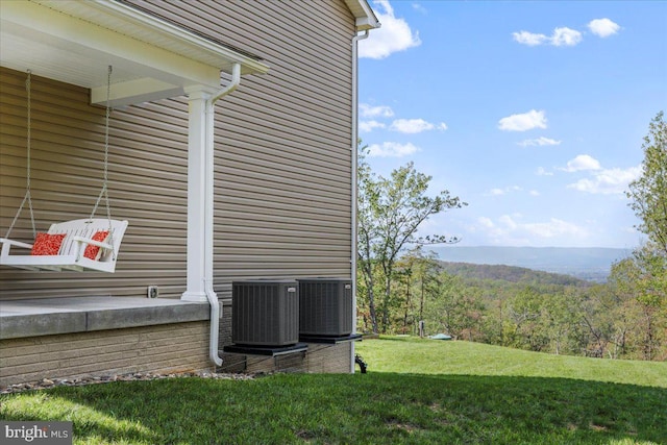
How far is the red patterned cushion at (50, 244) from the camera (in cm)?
544.5
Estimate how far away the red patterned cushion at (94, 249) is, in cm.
535.9
